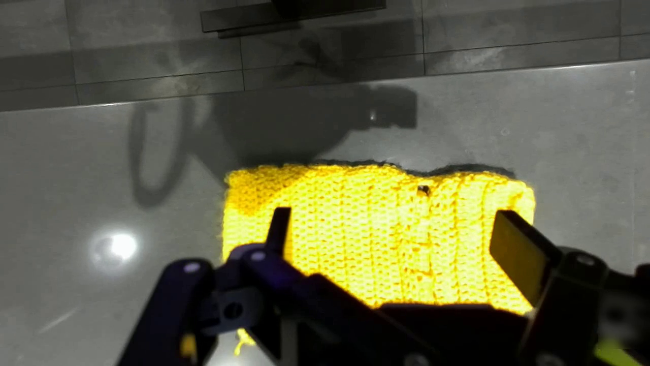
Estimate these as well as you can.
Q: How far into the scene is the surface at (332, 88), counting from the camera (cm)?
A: The surface at (332, 88) sits about 35 cm away.
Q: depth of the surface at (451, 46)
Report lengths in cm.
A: I'd say 119 cm.
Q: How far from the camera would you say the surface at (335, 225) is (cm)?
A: I'd say 34 cm.
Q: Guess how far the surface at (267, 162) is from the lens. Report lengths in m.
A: I'd estimate 0.36 m.
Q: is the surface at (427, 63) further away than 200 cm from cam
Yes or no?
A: No
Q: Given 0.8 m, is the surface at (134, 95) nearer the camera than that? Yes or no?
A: No
